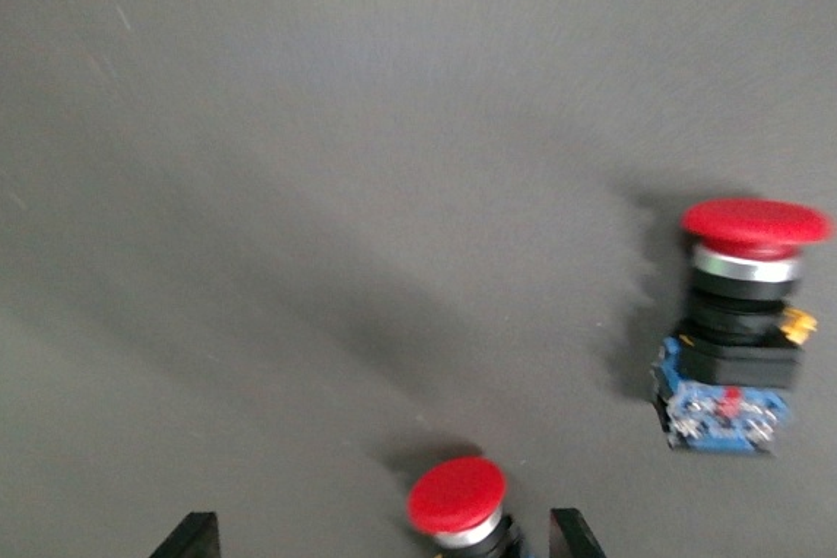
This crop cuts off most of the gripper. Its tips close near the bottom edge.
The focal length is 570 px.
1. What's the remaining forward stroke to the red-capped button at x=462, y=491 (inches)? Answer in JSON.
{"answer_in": 1.7}
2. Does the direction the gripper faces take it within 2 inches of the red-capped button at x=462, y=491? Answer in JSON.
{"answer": true}
